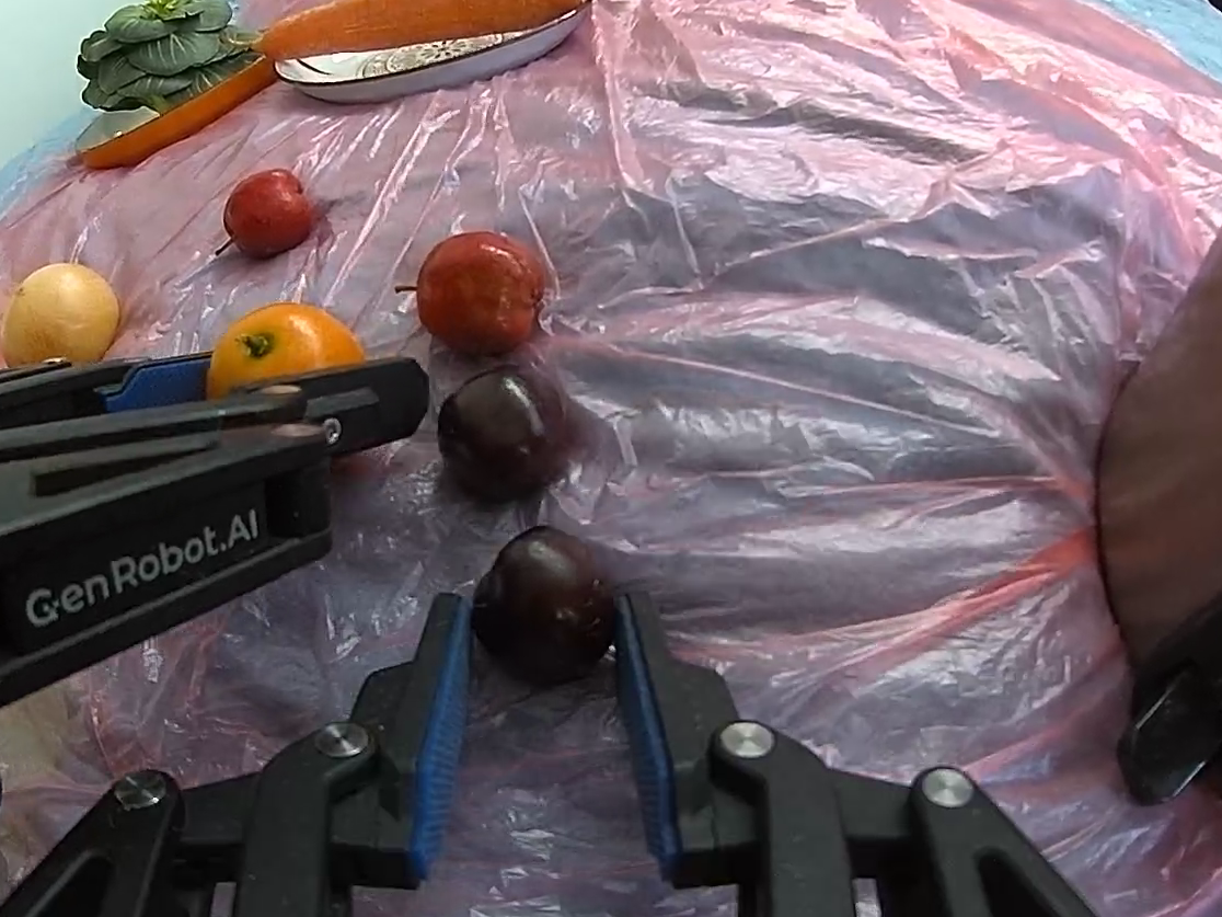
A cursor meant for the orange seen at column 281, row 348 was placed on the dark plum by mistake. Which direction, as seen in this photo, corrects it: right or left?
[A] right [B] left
B
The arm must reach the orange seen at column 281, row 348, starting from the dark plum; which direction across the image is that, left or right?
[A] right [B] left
B
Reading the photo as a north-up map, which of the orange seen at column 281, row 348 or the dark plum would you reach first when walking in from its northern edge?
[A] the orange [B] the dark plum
A
